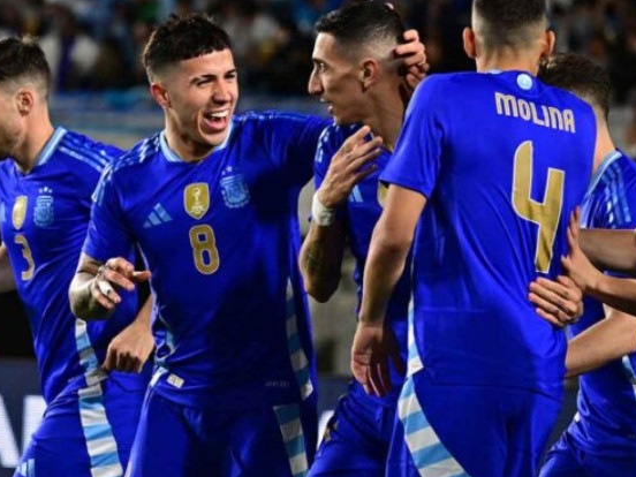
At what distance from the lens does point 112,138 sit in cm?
2894

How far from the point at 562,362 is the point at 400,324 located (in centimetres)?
103

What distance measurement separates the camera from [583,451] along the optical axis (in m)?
12.9

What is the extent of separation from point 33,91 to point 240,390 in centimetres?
293

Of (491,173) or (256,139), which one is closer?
(491,173)

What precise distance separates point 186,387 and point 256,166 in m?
0.86

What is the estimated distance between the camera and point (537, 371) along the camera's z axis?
10.8 m

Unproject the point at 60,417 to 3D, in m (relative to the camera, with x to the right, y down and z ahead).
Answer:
(-1.08, 0.75, 14.56)

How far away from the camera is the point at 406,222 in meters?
10.5

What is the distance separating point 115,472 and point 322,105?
13407 millimetres

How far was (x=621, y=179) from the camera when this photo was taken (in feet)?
41.5

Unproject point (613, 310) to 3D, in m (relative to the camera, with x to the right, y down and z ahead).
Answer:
(1.05, 0.26, 12.31)

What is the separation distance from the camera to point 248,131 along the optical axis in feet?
42.6

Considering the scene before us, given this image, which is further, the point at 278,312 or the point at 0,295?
the point at 0,295

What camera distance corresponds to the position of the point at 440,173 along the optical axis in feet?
35.0

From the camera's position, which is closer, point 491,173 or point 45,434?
point 491,173

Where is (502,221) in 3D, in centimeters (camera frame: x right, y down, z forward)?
(57, -5, 1062)

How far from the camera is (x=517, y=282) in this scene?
10.7 metres

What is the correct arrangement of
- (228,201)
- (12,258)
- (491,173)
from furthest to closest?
1. (12,258)
2. (228,201)
3. (491,173)

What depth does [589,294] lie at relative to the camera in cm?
1108

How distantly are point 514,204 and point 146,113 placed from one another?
736 inches

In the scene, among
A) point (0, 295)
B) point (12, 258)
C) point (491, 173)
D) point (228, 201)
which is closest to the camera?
point (491, 173)

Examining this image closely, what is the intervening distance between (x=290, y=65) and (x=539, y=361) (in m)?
18.5
